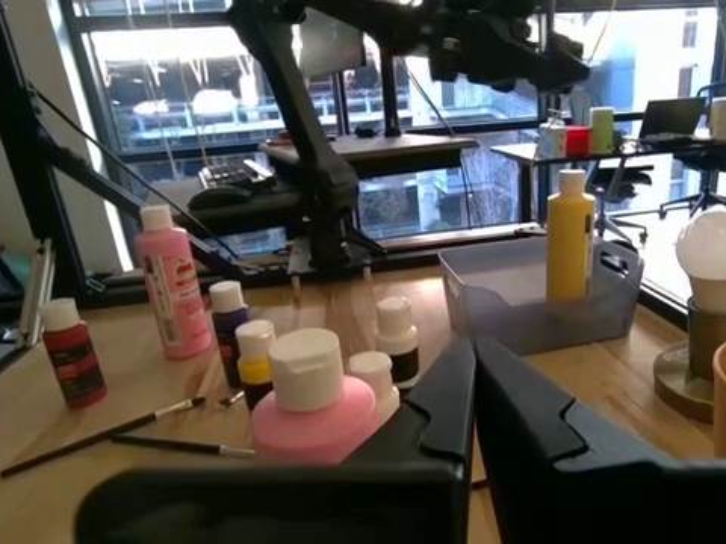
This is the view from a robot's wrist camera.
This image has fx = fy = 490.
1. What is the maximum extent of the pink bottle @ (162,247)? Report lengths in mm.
164 millimetres end to end.
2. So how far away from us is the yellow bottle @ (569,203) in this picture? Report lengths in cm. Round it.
Close to 49 centimetres.
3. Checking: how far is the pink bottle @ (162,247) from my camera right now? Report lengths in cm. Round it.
Its depth is about 50 centimetres.
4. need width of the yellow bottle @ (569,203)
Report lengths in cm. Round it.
I'd say 4 centimetres.
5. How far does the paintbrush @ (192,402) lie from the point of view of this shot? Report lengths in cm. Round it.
The paintbrush @ (192,402) sits about 45 centimetres away.
